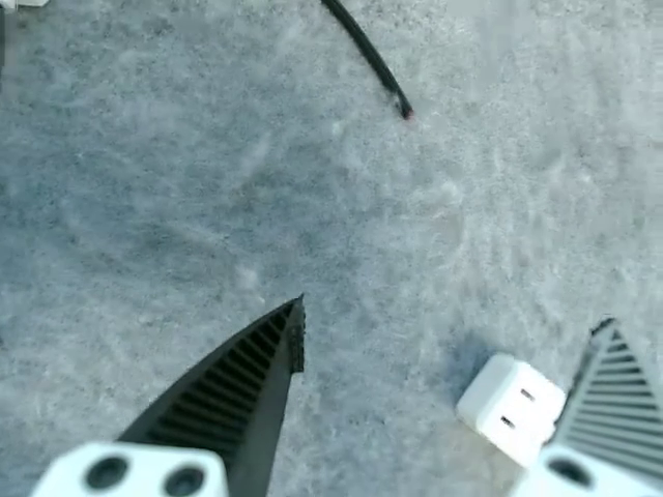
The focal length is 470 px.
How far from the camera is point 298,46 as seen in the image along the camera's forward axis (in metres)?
0.215

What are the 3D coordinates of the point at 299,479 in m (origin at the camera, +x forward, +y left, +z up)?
(0.214, 0.014, -0.105)

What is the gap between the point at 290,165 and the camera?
0.219 meters

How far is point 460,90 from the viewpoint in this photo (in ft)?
0.742

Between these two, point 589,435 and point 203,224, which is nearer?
point 589,435

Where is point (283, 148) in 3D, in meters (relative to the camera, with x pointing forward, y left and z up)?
(0.219, 0.022, 0.046)

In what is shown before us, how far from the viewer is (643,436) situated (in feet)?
0.268

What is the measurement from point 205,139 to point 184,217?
37 millimetres

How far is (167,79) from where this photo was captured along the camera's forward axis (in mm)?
206

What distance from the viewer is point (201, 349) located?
203 millimetres

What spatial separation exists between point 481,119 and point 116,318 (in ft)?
0.626

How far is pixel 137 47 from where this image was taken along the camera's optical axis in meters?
0.204

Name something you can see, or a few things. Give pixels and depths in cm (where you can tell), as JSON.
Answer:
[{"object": "white two-prong plug", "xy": [512, 408]}, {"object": "grey carpet", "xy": [207, 154], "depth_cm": 21.2}]

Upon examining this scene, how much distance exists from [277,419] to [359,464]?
4.77 inches

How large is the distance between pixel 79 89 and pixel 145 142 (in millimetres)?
34

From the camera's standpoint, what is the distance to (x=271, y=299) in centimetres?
21.2

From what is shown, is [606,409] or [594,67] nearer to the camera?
[606,409]
